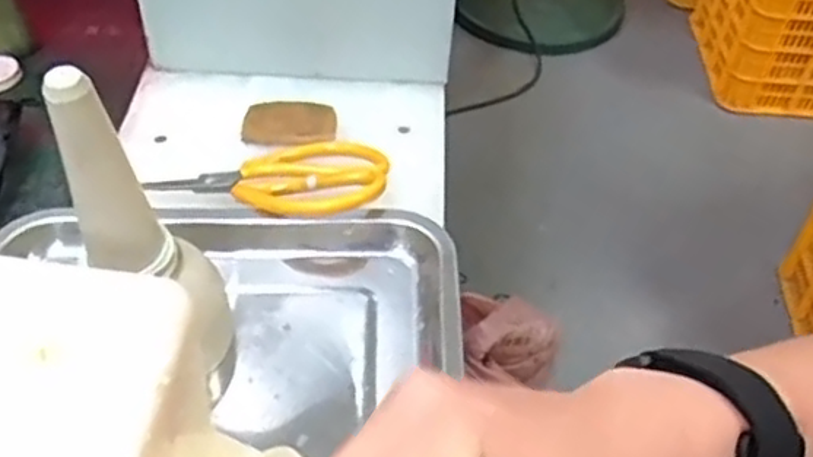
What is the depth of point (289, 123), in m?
0.639
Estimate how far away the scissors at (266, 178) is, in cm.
58.7
